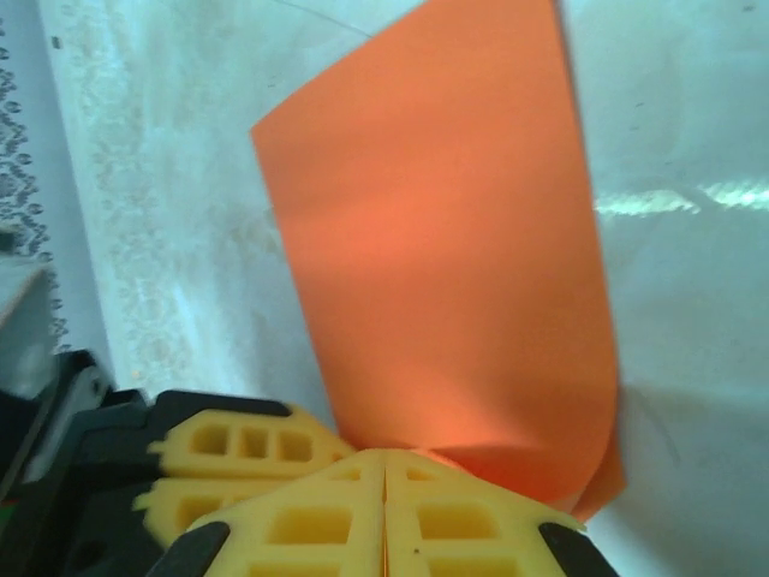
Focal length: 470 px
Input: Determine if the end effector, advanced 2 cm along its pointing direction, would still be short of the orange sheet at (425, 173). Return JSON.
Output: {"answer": true}
